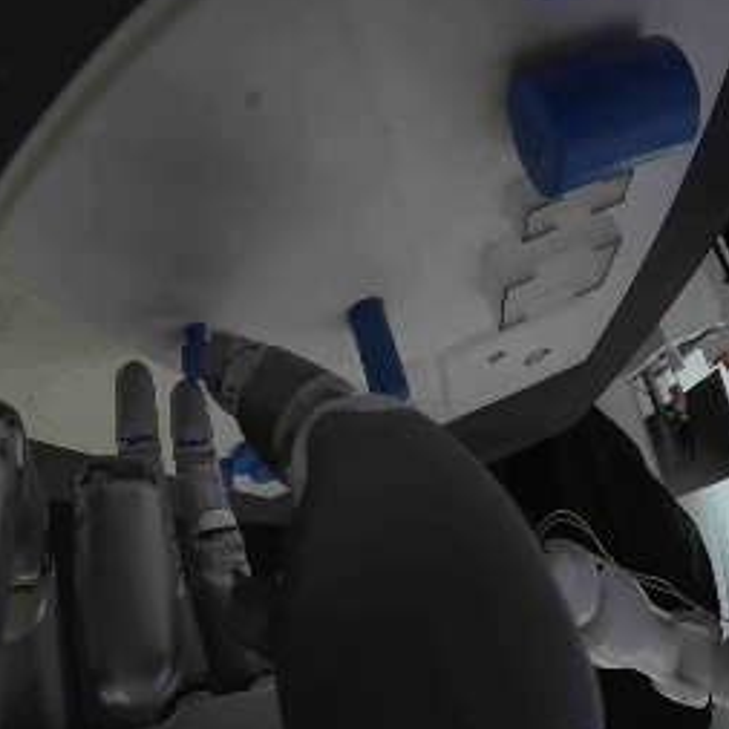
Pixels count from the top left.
Input: Depth of the spot at pixel (462,422) minus depth of the spot at pixel (554,148) in cm?
Output: 34.0 cm
Input: Check the photo: how much farther is the spot at pixel (571,436) than the spot at pixel (82,278) in cm?
Output: 132.3 cm
Input: Where along the depth axis is the spot at pixel (453,44), counting from the camera in cm?
Output: 10.2 cm
Input: Kindly provide the distance between the spot at pixel (453,44) and the spot at pixel (462,422). Answer in cm.
Output: 37.4 cm
